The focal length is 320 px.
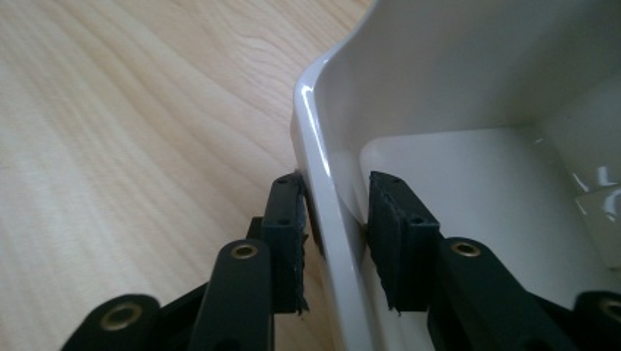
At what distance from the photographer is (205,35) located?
17.1 centimetres

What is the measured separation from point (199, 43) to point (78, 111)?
6.8 centimetres

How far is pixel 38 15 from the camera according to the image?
0.163 m

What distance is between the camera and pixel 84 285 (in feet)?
0.405

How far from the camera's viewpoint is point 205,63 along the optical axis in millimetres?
165

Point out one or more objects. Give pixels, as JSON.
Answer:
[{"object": "white container", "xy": [469, 110]}]

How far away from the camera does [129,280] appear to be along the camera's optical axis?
4.98 inches

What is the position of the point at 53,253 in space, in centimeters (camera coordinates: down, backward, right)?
(3.1, -12.5, -10.2)

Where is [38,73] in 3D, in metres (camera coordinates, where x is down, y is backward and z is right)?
(-0.048, -0.151, -0.129)

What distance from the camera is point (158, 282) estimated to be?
0.419 feet

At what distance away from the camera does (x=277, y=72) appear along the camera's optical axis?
17.1 cm

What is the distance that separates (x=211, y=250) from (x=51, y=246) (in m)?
0.062

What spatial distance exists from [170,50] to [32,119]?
0.069m

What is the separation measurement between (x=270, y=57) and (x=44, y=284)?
143mm

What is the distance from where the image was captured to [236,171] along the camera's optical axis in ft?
0.488

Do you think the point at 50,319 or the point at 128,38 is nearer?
the point at 50,319

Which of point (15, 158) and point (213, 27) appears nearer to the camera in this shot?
point (15, 158)

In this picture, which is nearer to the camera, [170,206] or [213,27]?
[170,206]
